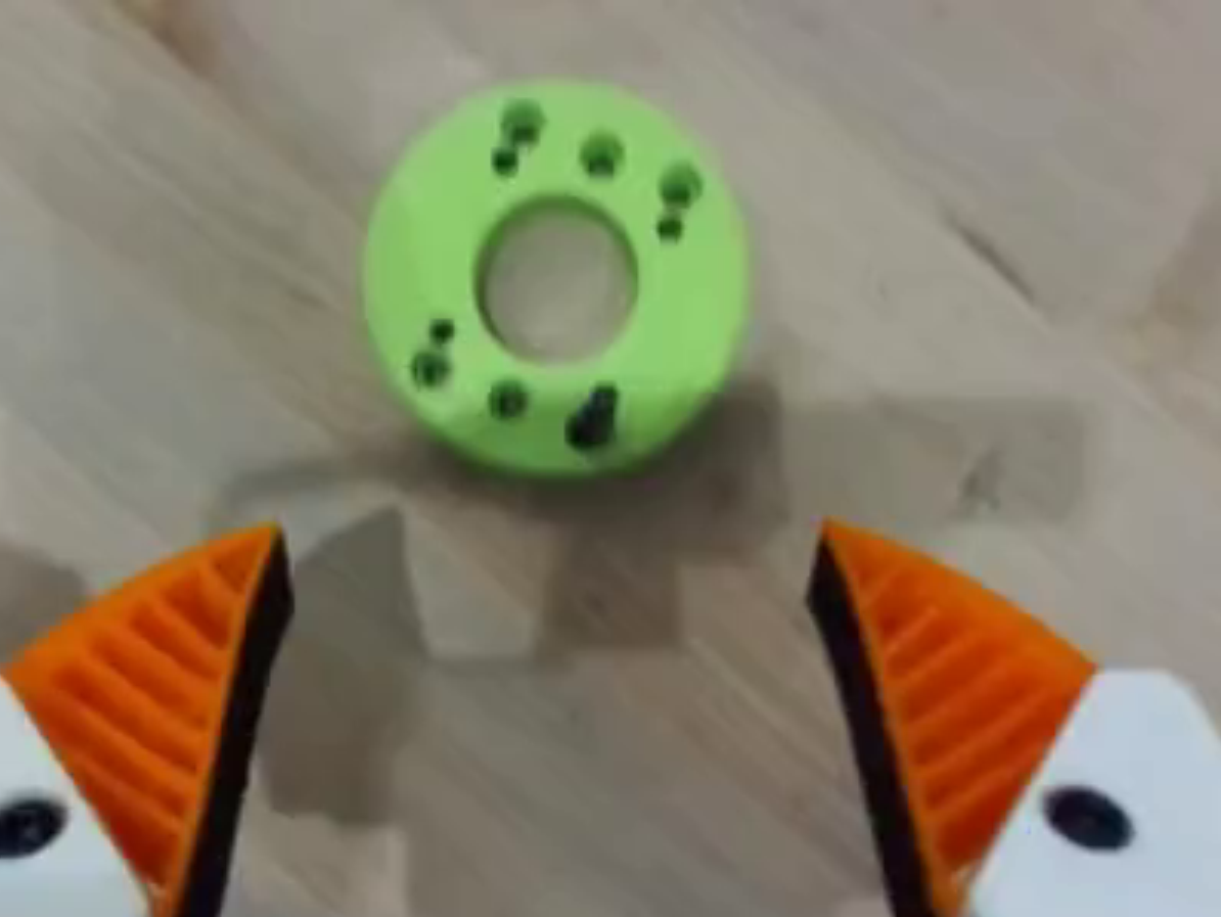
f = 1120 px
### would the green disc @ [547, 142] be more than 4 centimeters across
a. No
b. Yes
b. Yes

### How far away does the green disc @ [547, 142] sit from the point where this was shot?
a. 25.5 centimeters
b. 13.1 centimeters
a. 25.5 centimeters

